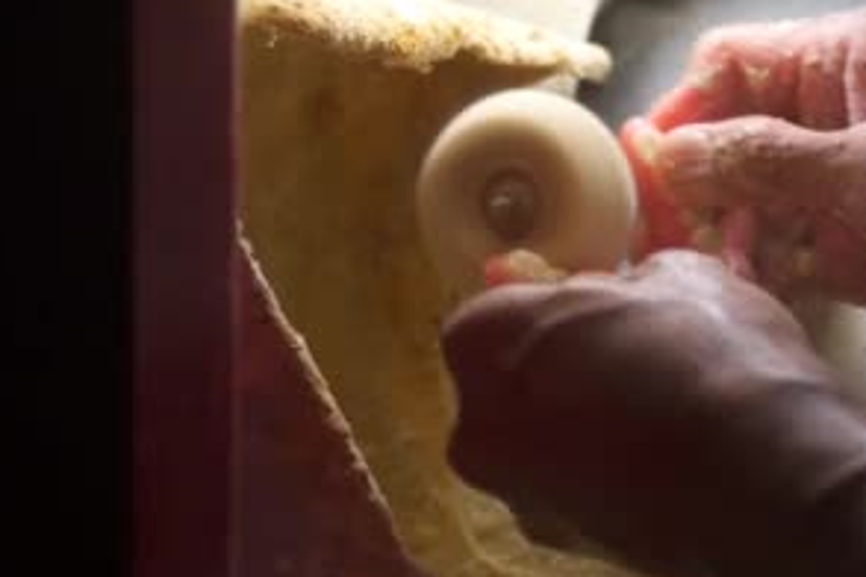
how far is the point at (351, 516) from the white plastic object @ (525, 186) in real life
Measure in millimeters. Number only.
121
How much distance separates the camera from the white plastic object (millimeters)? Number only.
952
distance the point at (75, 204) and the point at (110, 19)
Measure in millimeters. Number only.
52
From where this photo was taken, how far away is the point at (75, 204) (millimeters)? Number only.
809
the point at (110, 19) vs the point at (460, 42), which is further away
point at (460, 42)
